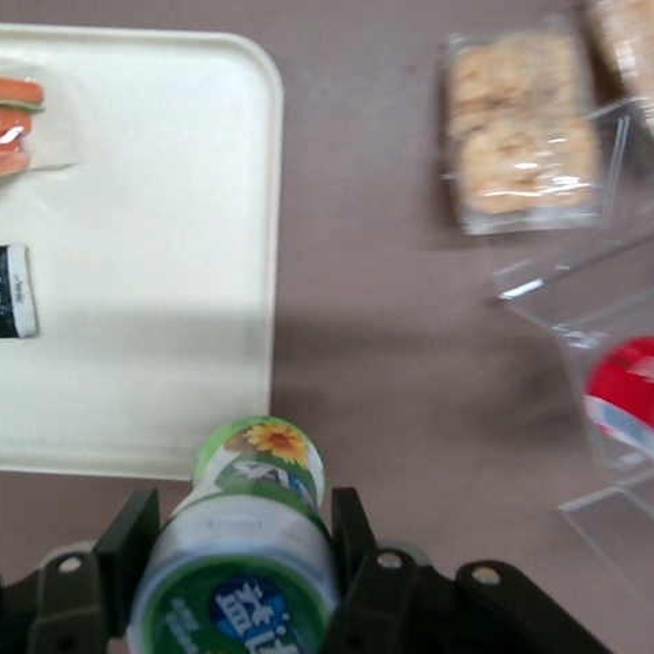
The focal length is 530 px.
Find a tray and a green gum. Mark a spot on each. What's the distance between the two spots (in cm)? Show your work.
Tray: at (180, 273), depth ≈ 31.8 cm
Green gum: at (240, 545), depth ≈ 11.7 cm
Gap in the image plane ≈ 9.7 cm
Depth gap = 31.8 − 11.7 = 20.1 cm
Distance = √(gap in the image plane² + depth gap²) = √(9.7² + 20.1²) = 22.3 cm
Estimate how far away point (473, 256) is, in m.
0.315
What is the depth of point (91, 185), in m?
0.308
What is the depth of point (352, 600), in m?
0.089
